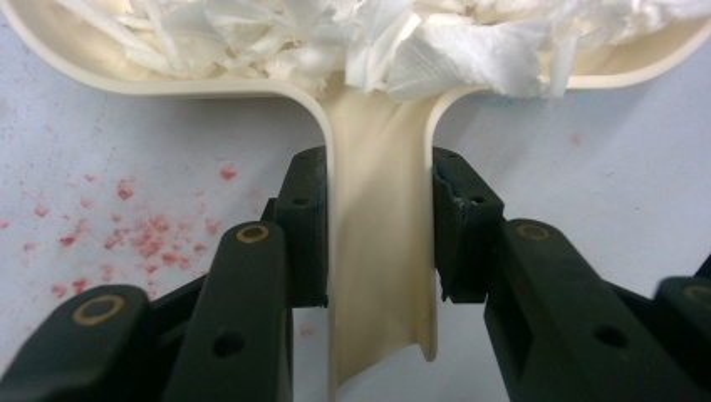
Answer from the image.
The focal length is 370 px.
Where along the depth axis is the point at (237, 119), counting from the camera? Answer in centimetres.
Its depth is about 11.2 centimetres.

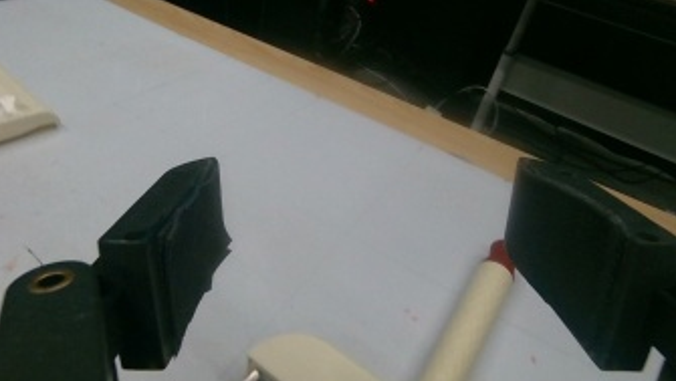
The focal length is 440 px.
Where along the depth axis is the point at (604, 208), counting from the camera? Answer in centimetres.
Its depth is about 7.5 centimetres.

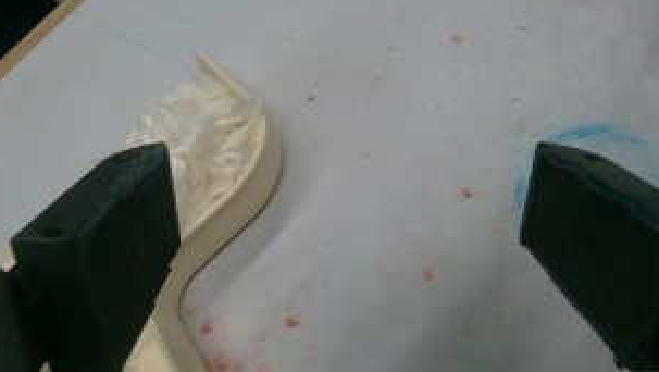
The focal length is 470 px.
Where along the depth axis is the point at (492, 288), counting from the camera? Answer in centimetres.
Its depth is about 13.1 centimetres.

